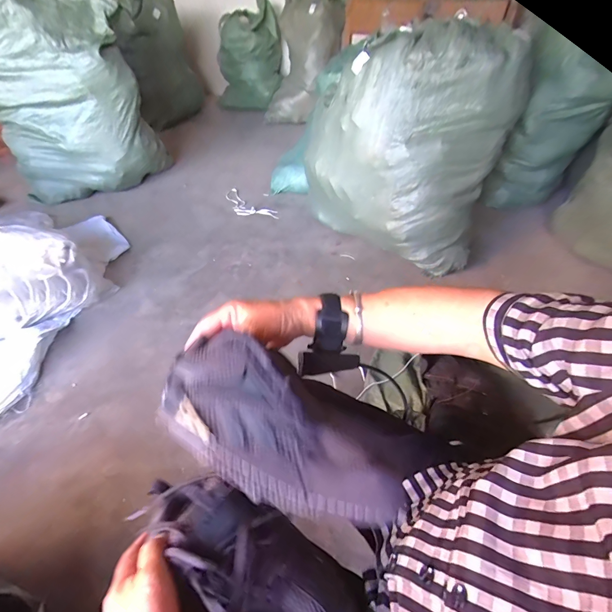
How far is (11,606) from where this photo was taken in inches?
23.13

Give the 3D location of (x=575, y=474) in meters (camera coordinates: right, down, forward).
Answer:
(0.172, 0.108, 0.216)

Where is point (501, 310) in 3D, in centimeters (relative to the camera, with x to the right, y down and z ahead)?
(18.9, 0.4, 32.5)

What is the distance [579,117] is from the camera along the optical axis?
1.821 meters

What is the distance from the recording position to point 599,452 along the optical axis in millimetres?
206

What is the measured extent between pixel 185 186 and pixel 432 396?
1947mm

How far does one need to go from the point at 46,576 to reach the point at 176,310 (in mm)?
763

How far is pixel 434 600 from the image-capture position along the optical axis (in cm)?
26.8

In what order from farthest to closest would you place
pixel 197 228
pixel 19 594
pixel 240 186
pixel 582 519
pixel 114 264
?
pixel 240 186
pixel 197 228
pixel 114 264
pixel 19 594
pixel 582 519

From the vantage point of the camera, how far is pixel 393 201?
1.318 metres

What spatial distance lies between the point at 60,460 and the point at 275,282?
869 mm

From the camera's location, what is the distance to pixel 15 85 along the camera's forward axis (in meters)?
1.497

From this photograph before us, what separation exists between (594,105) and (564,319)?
2.271 m

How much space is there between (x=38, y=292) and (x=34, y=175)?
1.109 m

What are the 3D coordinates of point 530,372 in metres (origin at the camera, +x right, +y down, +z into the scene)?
(0.199, 0.059, 0.299)

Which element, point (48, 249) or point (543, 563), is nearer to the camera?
point (543, 563)

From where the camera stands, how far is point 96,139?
1674 mm

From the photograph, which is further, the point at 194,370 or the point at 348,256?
the point at 348,256

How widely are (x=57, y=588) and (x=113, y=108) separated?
1.870 meters

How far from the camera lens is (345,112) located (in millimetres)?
1186

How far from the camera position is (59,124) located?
1.605 m

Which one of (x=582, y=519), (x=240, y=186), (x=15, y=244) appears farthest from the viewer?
(x=240, y=186)

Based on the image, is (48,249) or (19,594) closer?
(19,594)
